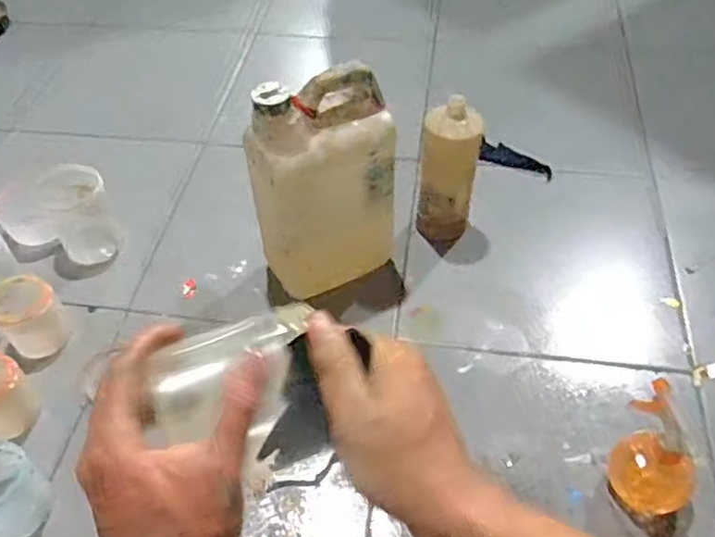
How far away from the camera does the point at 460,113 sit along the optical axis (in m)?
0.916

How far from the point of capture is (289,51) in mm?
1522

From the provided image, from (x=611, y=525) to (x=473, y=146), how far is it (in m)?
0.513

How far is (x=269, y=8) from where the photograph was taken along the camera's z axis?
1666mm

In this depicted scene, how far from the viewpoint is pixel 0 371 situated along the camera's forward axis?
81.7cm

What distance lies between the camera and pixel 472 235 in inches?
40.36

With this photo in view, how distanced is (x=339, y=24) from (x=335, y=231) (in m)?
0.837

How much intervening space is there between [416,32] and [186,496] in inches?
52.37

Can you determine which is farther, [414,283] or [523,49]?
[523,49]

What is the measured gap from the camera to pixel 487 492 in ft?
1.031

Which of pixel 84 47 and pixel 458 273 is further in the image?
pixel 84 47

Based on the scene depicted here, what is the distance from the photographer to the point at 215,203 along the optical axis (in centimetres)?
111.9

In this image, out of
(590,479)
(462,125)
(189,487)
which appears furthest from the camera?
(462,125)

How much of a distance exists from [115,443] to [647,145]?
1068 millimetres

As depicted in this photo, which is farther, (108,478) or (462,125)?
(462,125)

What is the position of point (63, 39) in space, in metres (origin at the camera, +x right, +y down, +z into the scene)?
(-0.728, -0.566, 1.630)

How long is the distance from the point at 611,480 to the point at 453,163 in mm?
466

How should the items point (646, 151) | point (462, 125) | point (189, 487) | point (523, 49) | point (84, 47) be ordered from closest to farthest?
point (189, 487)
point (462, 125)
point (646, 151)
point (523, 49)
point (84, 47)

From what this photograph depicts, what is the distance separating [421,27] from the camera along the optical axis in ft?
4.789

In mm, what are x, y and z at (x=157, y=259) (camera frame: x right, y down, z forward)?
(-320, -14, 1048)

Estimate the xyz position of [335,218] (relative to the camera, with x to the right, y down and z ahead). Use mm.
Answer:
(-30, -67, 883)

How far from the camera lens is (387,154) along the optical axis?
843 millimetres

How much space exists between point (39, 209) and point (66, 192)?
0.161 ft
